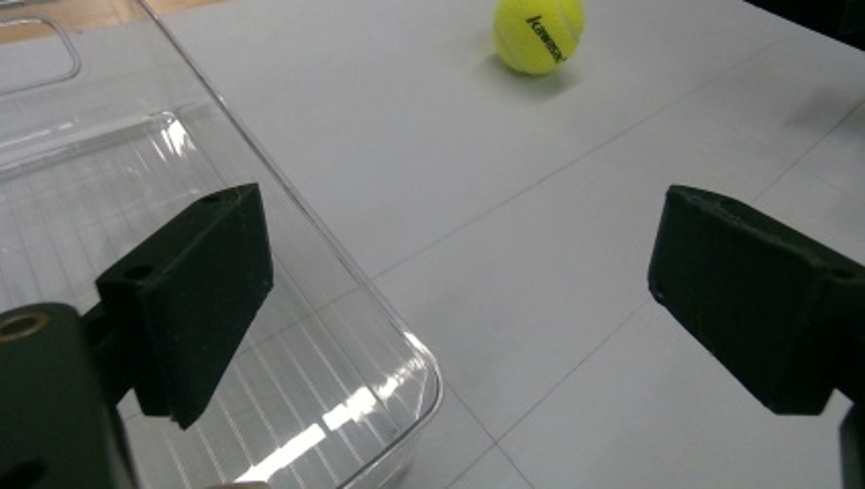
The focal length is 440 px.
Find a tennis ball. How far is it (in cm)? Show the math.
Location: (539, 25)
Edges: (494, 37), (578, 37)
Span in pixels = 578 - 494 = 84 px
True span: about 5.9 cm
Depth = focal length * true span / span in pixels = 440 * 5.9 / 84 = 30.9 cm
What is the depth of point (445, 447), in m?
0.170
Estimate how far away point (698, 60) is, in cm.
40.2
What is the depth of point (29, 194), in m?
0.216
